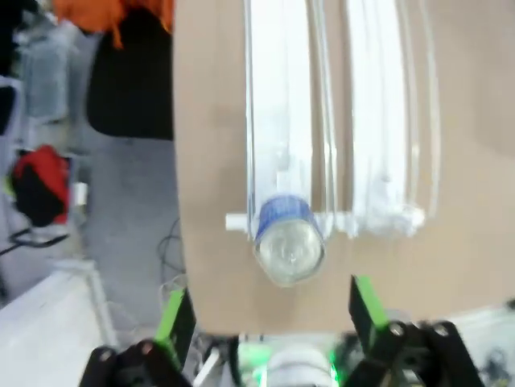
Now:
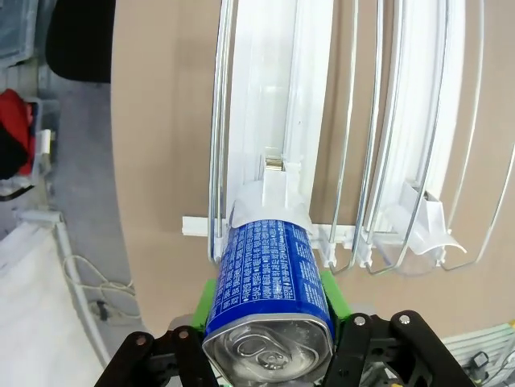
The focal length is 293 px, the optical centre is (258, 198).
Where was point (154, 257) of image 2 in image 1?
[206, 250]
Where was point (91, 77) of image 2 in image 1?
[128, 135]
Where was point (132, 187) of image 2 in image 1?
[192, 199]
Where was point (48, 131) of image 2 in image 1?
[83, 184]
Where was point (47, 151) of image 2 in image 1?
[81, 203]
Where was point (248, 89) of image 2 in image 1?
[264, 131]
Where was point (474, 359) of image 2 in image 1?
[491, 356]
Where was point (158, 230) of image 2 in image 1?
[209, 229]
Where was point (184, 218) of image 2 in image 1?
[227, 216]
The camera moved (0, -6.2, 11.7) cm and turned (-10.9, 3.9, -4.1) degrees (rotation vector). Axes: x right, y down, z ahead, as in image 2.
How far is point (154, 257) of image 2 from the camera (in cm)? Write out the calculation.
Same point in image 1: (206, 250)
Lens distortion: too large to triangulate
Depth by eye ≈ 25.1 cm
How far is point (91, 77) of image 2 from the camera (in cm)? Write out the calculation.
Same point in image 1: (128, 135)
Lens distortion: too large to triangulate
Depth by eye ≈ 63.6 cm
